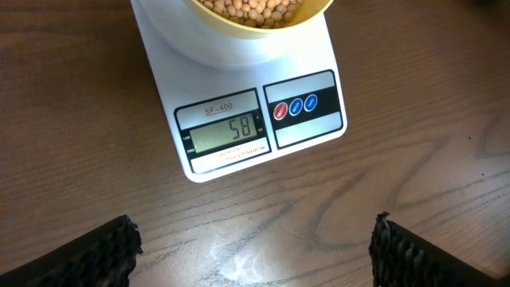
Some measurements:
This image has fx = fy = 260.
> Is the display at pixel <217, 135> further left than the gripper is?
yes
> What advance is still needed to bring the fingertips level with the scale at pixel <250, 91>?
Roughly 14 cm ahead of the tips.
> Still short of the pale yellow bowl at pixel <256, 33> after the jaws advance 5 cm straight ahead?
yes
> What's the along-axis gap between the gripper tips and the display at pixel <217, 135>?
About 12 cm.
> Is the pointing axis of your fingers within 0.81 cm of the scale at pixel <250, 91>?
no
